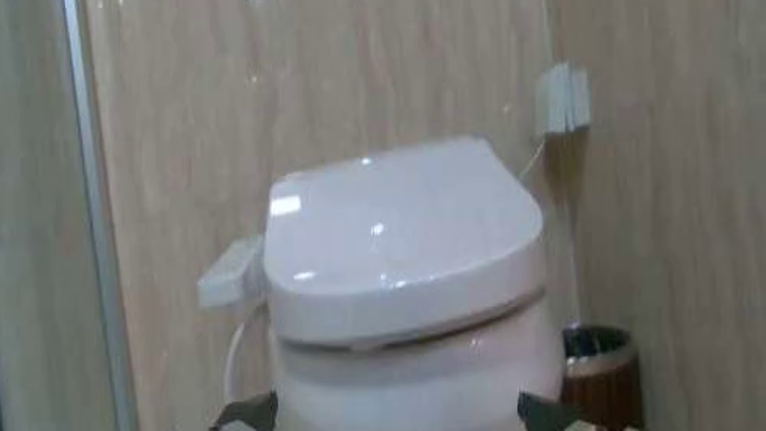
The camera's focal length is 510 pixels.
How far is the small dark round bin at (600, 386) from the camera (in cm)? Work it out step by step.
Physical size ≈ 19.3 cm
Edge pixels: (595, 325), (604, 426)
Apparent size = √((604 - 595)² + (426 - 325)²) = 101 px
Depth = focal length · physical size / apparent size = 510 · 19.3 / 101 = 97.5 cm
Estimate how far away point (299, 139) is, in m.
1.180
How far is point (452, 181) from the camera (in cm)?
73.1
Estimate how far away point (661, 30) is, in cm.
84.2
